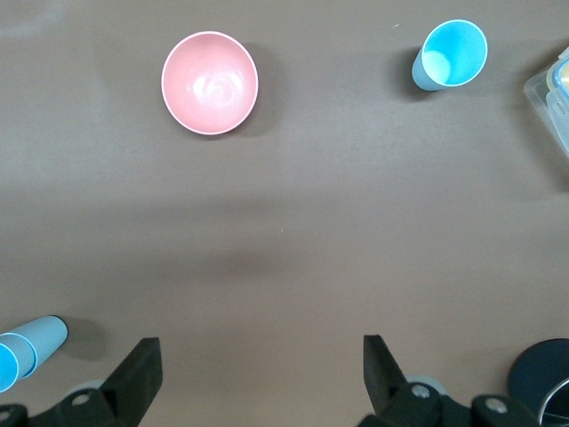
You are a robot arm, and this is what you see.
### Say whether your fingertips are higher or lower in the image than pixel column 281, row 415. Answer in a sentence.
In the image, the fingertips appear higher than pixel column 281, row 415.

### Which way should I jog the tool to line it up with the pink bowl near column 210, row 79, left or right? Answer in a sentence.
For the pink bowl, it's left.

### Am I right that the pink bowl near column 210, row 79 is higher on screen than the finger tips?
Yes.

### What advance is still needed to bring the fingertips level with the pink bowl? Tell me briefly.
35.7 cm along the approach axis.

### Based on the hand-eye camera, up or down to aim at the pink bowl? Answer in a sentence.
The answer is up.

